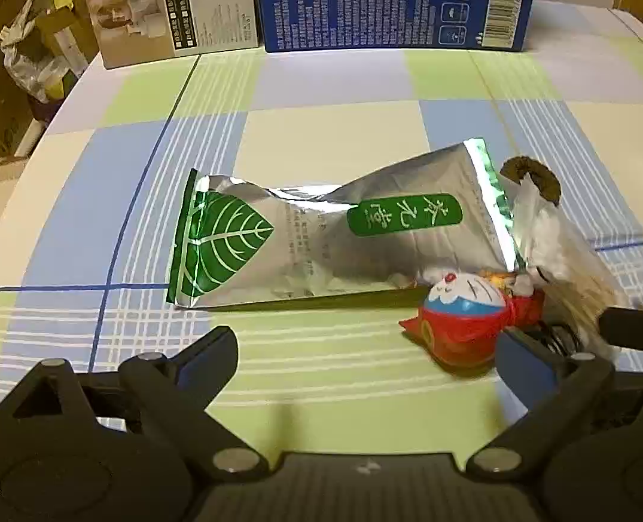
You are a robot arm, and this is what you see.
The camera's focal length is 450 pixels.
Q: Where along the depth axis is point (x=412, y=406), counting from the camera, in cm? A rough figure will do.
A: 21 cm.
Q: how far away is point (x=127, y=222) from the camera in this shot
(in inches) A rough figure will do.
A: 11 in.
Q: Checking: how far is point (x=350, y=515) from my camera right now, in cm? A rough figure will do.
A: 5 cm.
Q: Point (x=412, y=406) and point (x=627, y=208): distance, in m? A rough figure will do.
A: 0.22 m.
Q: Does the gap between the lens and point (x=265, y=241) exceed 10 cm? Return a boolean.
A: True
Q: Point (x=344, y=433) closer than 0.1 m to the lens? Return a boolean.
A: False
